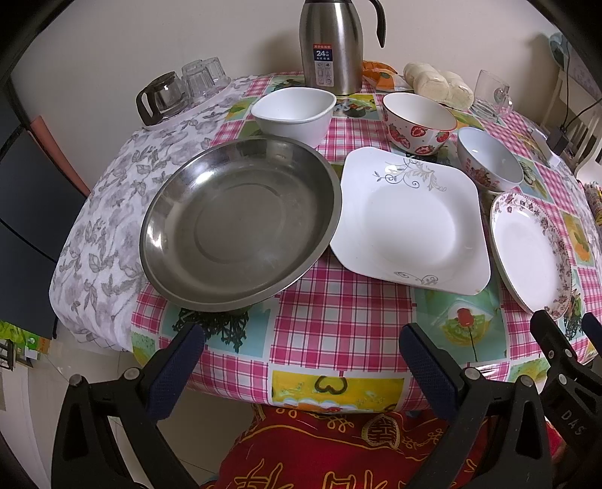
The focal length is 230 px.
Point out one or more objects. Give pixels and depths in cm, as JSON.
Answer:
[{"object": "steel pan", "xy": [240, 222], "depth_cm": 25.5}]

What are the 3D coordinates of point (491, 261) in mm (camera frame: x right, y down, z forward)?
(221, 4, 199)

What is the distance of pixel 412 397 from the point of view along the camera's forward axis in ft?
0.518

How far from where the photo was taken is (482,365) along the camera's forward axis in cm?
15.2

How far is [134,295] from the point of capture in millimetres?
229

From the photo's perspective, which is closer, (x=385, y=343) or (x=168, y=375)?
(x=168, y=375)

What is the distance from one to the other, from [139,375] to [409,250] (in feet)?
0.760

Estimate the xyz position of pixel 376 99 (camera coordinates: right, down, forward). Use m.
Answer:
(0.152, -0.319, 0.363)

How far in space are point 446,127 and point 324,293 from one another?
0.290 metres

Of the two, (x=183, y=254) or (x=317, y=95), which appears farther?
(x=317, y=95)

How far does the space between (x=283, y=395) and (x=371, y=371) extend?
7.8 centimetres

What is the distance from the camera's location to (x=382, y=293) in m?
0.201

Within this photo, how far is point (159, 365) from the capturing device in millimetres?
68

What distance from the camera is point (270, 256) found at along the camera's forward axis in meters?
0.231

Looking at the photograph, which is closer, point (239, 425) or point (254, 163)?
point (254, 163)

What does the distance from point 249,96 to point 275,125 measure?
0.889 feet

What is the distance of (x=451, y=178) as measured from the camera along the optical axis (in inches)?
8.89

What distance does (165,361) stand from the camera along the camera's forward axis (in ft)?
0.231
